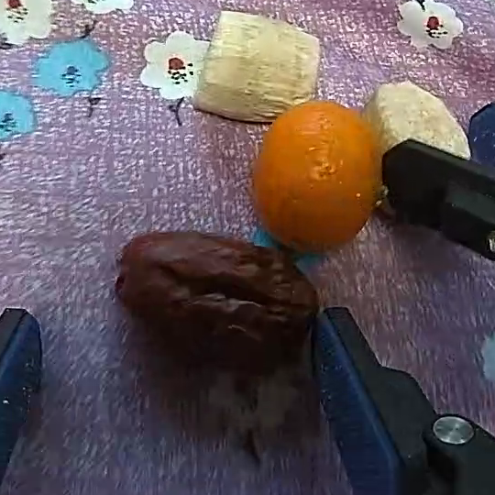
Query: What's the grasp width for the orange located at (317, 170)? (Unit: mm) Digits only.
Result: 30
Query: What's the spatial distance between the orange located at (317, 170) and the wrinkled red date located at (230, 302)? (Unit: mm) Digits only.
Result: 35
